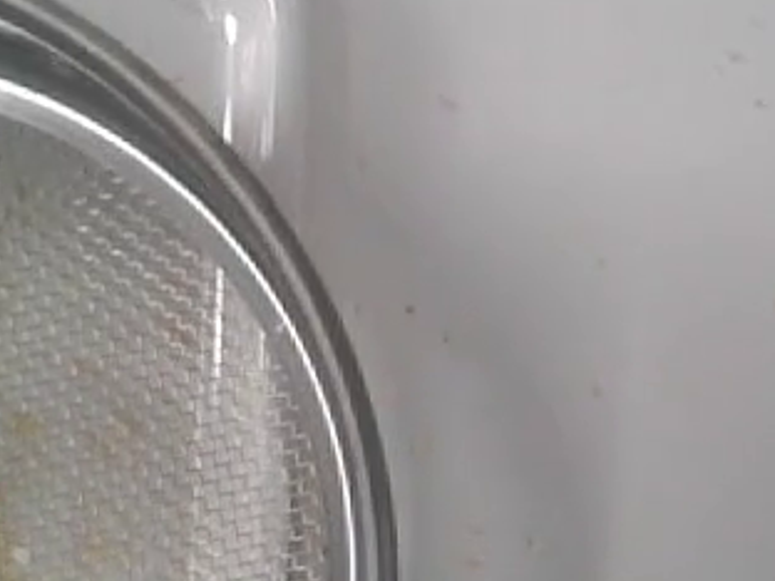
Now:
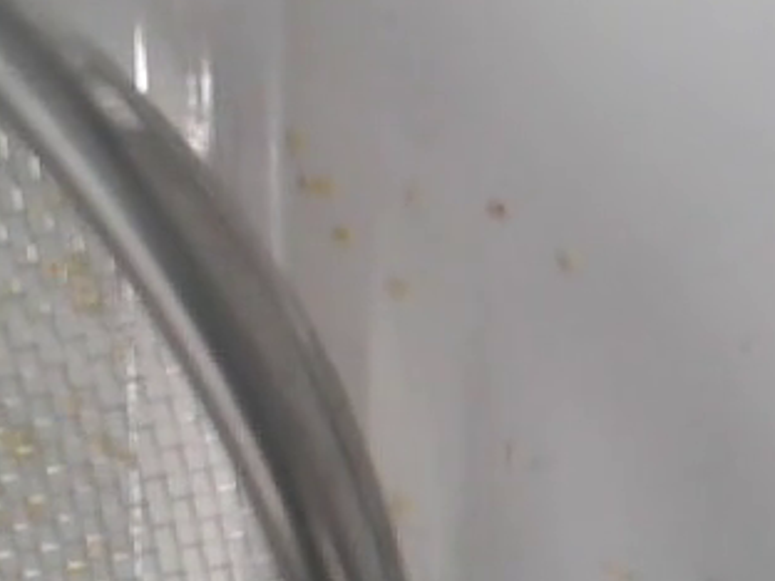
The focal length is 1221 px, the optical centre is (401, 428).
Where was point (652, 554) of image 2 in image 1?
[494, 519]
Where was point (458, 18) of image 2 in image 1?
[393, 205]
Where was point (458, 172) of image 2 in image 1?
[389, 288]
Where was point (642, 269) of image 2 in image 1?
[492, 349]
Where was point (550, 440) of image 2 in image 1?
[436, 446]
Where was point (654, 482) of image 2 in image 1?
[497, 475]
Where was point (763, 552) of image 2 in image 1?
[560, 520]
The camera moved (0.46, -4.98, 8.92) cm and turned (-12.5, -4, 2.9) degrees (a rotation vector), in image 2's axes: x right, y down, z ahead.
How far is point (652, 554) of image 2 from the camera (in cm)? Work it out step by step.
In image 1: (494, 519)
Lens distortion: small
With the camera's turn undone = (494, 519) rotated by (12.5, 4, -2.9) degrees = (579, 244)
Shift in y = 244 - 554 = -310 px
Pixels from centre = 244 - 428 = -184 px
Depth = (focal length * move down - pixels from centre * move ahead) / shift = (1221 * (-4.98) - (-184) * 8.92) / (-310) = (-6080.58 - (-1641.28)) / (-310) = -4439.3 / (-310) = 14.3 cm
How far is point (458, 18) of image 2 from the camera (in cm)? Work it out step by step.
In image 1: (393, 205)
Lens distortion: small
With the camera's turn undone = (393, 205) rotated by (12.5, 4, -2.9) degrees = (462, -89)
Shift in y = -89 - 18 = -107 px
Pixels from centre = -89 - 428 = -517 px
Depth = (focal length * move down - pixels from centre * move ahead) / shift = (1221 * (-4.98) - (-517) * 8.92) / (-107) = (-6080.58 - (-4611.64)) / (-107) = -1468.94 / (-107) = 13.7 cm
